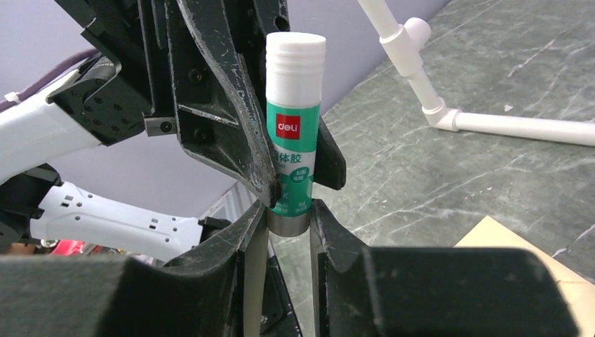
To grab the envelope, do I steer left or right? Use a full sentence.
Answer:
To line up with the envelope, the gripper must shift right.
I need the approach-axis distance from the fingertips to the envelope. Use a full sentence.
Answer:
The along-axis distance from the fingertips to the envelope works out to 88 millimeters.
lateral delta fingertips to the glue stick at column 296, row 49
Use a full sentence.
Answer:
The TCP must translate sideways to align with the glue stick, by 4 millimeters to the right.
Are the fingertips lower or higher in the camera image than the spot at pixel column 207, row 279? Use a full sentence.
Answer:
In the camera image, the fingertips appear higher than the spot at pixel column 207, row 279.
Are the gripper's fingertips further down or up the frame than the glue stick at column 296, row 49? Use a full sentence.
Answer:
In the frame, the gripper's fingertips appear further down.
